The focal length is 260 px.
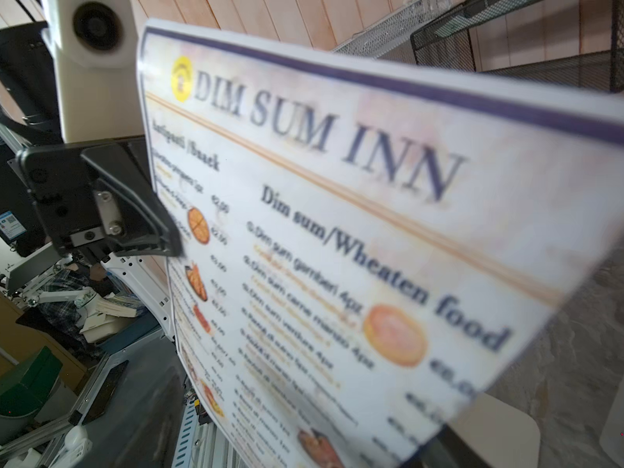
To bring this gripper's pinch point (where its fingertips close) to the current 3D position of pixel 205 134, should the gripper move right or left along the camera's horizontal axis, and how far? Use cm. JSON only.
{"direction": "left", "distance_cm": 2.1}

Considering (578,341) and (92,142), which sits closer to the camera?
(92,142)

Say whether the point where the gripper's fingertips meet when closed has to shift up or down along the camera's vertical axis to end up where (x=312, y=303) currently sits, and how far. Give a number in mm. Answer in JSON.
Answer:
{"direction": "up", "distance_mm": 33}

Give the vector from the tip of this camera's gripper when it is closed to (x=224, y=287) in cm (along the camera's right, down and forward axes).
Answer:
(-2.2, -3.1, 0.0)

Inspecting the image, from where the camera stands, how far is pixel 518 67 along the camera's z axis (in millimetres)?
511

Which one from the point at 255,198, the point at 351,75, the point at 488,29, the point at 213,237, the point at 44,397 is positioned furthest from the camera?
the point at 44,397

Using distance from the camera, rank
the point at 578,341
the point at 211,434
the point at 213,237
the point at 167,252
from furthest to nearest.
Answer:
the point at 211,434 → the point at 578,341 → the point at 167,252 → the point at 213,237

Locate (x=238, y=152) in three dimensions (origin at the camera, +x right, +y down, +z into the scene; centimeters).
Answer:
(-2.0, -2.0, 6.8)

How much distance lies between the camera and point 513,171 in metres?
0.041

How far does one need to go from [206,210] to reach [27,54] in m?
0.190

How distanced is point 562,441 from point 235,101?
17.20 inches

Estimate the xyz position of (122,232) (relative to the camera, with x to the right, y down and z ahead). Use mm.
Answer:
(-115, -1, 146)

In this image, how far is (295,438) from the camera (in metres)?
0.098

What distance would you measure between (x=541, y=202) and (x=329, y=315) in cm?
4.5

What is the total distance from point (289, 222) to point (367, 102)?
0.030 metres

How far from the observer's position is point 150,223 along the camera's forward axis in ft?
0.370

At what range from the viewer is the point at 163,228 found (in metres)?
0.107

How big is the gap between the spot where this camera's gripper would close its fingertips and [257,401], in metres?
0.022

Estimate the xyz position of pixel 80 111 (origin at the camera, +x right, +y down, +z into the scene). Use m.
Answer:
(-0.122, -0.060, 0.123)

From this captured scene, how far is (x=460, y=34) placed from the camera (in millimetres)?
584

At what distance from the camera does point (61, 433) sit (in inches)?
24.60

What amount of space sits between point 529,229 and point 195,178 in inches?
3.32

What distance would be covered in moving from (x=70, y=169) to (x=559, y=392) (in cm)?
50.6

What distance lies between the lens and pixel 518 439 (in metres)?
0.322

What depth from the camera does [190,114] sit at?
7.5 cm

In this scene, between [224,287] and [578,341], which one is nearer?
[224,287]

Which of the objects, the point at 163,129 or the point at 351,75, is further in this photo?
the point at 163,129
